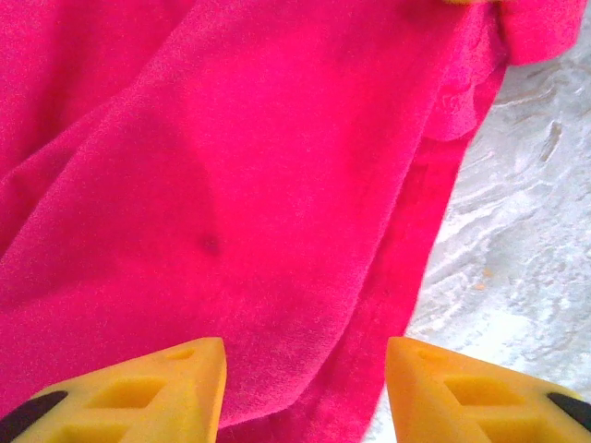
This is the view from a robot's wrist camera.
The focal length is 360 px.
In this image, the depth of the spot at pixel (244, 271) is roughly 12.0cm.
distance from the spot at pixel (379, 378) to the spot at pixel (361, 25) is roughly 13.7cm
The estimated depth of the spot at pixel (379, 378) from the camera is 14.4cm.
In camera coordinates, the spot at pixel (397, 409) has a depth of 8.4cm.
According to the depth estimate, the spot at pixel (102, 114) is 13.2cm from the camera.
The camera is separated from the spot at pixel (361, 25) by 13.5cm.
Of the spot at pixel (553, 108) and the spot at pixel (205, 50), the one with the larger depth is the spot at pixel (553, 108).
